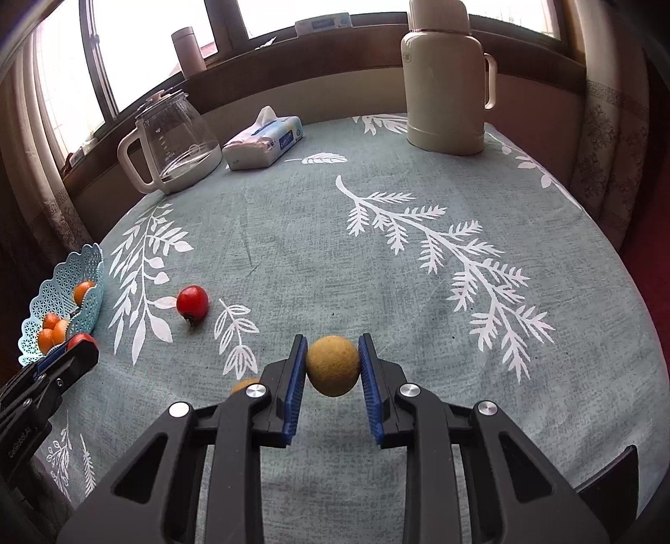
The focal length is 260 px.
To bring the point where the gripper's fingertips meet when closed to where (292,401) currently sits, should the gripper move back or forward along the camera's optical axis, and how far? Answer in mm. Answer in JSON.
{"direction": "back", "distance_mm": 51}

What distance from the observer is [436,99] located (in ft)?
0.876

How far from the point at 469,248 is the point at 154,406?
0.918ft

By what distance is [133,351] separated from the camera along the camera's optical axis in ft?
0.608

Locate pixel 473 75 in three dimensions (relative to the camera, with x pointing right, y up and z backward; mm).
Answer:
(186, 265, -224)

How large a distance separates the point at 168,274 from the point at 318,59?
0.547 meters

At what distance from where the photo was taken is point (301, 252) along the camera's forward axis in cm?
22.4

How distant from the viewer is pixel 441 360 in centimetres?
13.9

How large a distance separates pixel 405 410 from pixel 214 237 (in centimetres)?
27.0

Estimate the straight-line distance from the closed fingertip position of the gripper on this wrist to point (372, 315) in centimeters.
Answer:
4.9

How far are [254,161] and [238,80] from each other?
322 mm

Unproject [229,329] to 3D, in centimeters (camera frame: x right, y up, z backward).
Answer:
(-7.9, -4.1, -18.5)

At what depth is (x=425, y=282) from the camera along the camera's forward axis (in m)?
0.176

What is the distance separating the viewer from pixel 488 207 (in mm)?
219

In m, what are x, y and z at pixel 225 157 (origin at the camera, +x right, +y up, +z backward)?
(-0.186, 0.207, -0.387)

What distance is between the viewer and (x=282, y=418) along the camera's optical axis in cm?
7.1

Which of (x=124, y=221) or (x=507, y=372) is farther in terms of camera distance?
(x=124, y=221)

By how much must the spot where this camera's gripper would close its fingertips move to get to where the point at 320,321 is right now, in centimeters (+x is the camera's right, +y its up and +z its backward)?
(-1.0, 0.5, -4.6)

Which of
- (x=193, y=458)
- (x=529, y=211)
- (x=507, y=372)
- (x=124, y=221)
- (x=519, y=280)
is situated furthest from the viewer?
(x=124, y=221)

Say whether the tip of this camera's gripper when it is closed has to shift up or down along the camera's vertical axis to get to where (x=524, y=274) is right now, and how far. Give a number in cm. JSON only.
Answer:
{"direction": "up", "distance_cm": 3.8}

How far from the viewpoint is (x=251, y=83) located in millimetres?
471

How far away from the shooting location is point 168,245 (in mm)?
288

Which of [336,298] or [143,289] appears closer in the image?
[336,298]

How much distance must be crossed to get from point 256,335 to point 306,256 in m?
0.080

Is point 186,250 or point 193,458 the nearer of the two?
point 193,458

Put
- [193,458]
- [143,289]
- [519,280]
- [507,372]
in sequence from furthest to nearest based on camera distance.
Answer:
[143,289], [519,280], [507,372], [193,458]

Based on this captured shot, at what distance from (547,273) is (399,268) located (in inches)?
5.07
